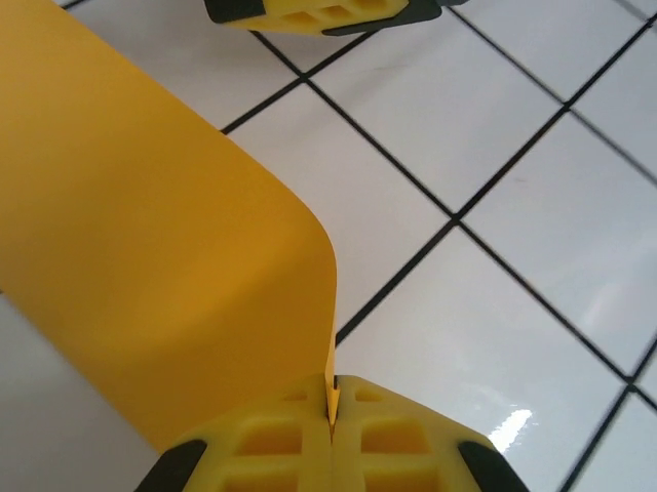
Pixel 281,166 vs pixel 470,449: how much deeper into the scene is the first? Tell me briefly.

Estimated 12.0 cm.

does pixel 608,77 exceed 50 cm in distance from the camera

no

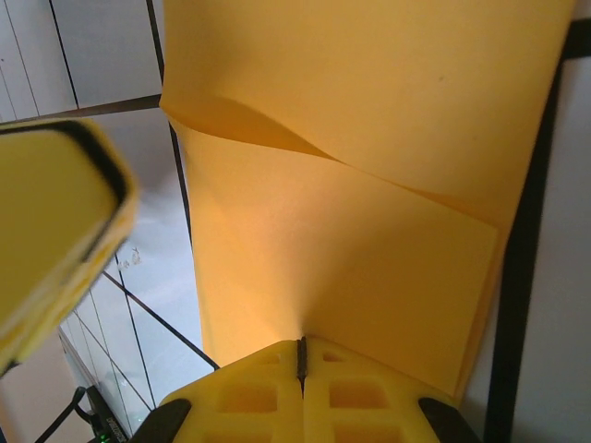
Pixel 41,380 vs pixel 230,215: how much deeper into the scene is the first? Tell me briefly.

Estimated 50.4 cm.

does pixel 199,125 exceed 5.1 cm in distance from the camera

yes

